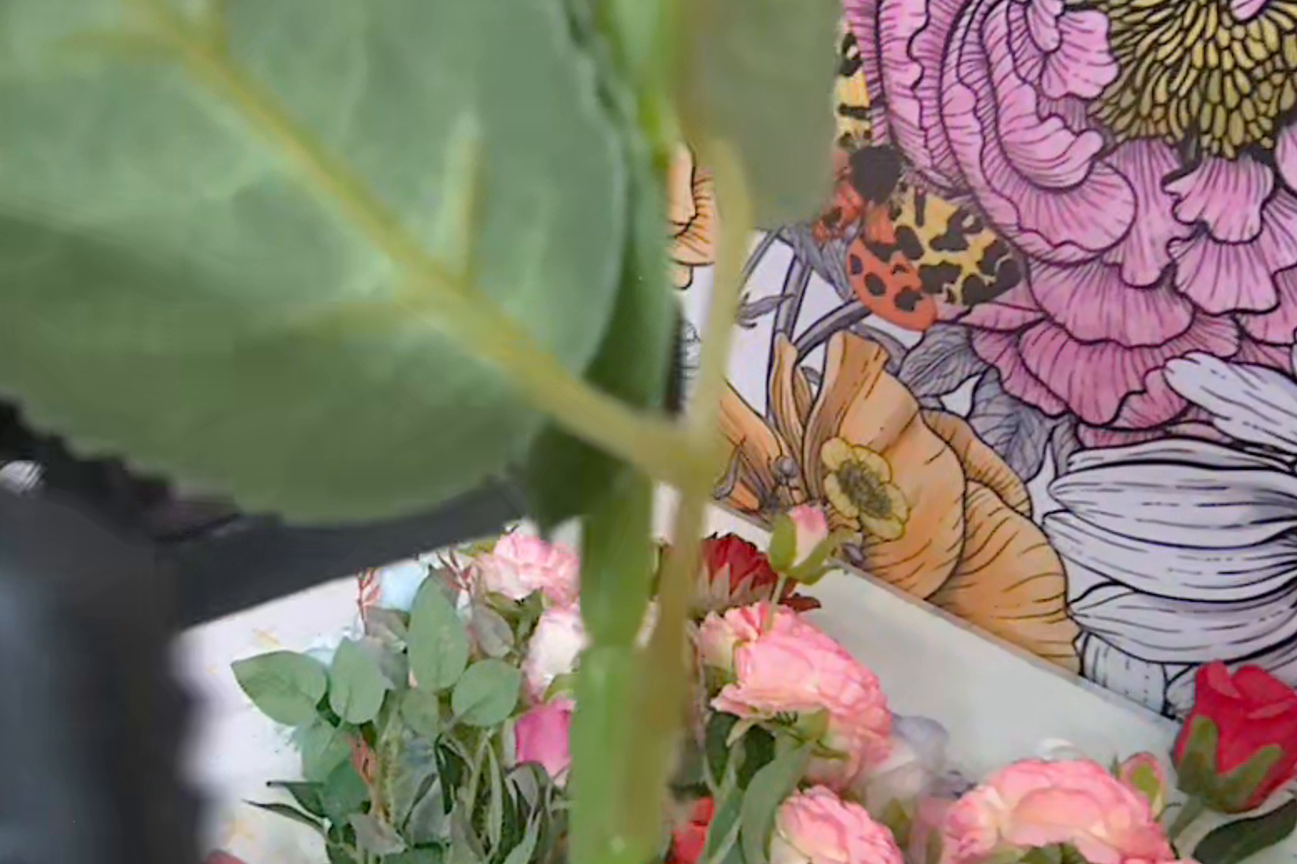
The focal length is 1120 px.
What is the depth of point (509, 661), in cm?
54.6
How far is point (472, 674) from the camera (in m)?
0.550
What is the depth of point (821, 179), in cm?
8.5
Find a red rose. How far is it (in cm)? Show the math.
Location: (1257, 724)
Edge pixels: (1232, 811), (1269, 672)
Span in the image = √((1269 − 1232)² + (811 − 672)²) = 144 px
Real span ≈ 6.1 cm
Distance = focal length × real span / span in the image = 1120 × 6.1 / 144 = 47.4 cm
